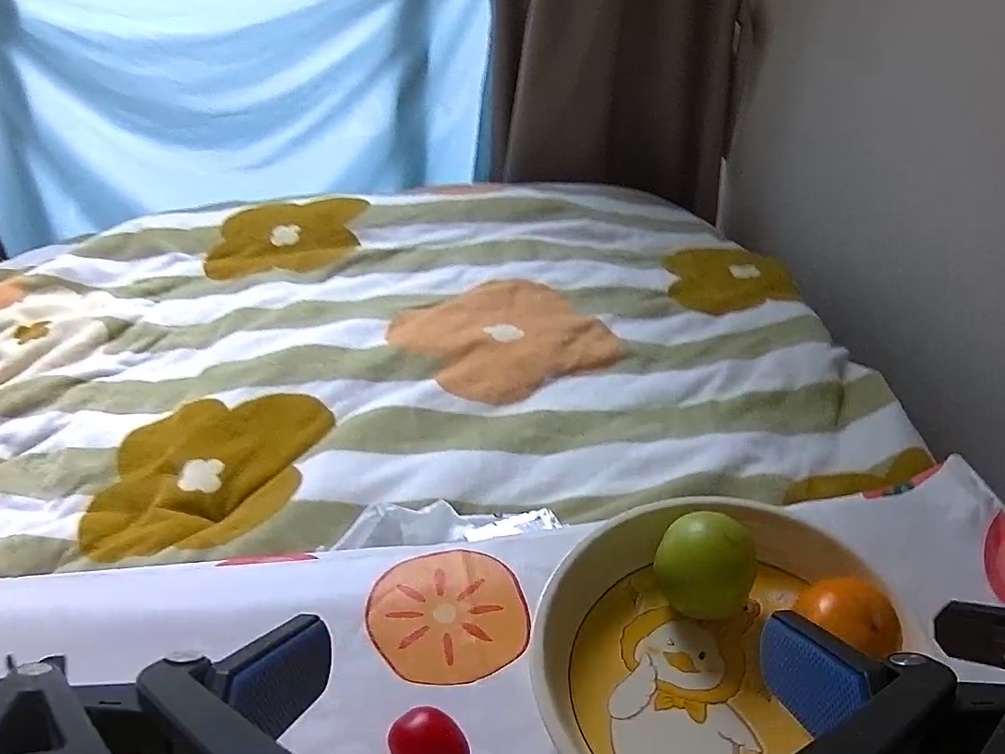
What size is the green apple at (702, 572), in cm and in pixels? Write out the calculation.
Physical size ≈ 5.4 cm
Opposite edges: (691, 618), (718, 512)
Apparent size = √((718 - 691)² + (618 - 512)²) = 109 px
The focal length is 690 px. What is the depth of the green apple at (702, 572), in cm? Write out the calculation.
Depth = focal length × physical size / apparent size = 690 × 5.4 / 109 = 34.2 cm
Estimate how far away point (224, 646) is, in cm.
31.1
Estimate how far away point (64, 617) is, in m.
0.305
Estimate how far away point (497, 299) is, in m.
0.935
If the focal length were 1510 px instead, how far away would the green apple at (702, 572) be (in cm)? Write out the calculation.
Depth = focal length × physical size / apparent size = 1510 × 5.4 / 109 = 74.8 cm
